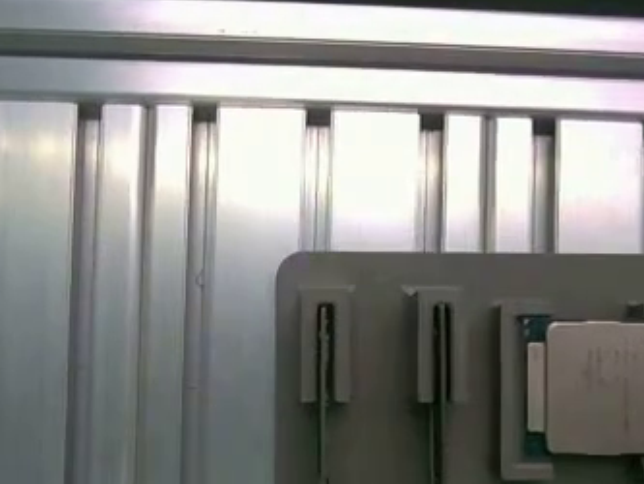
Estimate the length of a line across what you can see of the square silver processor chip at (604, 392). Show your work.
True size: about 4.2 cm
Opposite edges: (604, 322), (604, 453)
Size in pixels = 453 - 322 = 131 px
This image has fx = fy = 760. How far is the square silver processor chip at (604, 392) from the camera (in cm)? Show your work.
Distance from the camera = focal length * true size / size in pixels = 760 * 4.2 / 131 = 24.4 cm
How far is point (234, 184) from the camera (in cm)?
26.4
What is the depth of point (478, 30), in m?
0.269
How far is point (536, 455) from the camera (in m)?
0.247
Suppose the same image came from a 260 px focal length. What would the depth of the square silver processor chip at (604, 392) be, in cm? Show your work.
Distance from the camera = focal length * true size / size in pixels = 260 * 4.2 / 131 = 8.3 cm
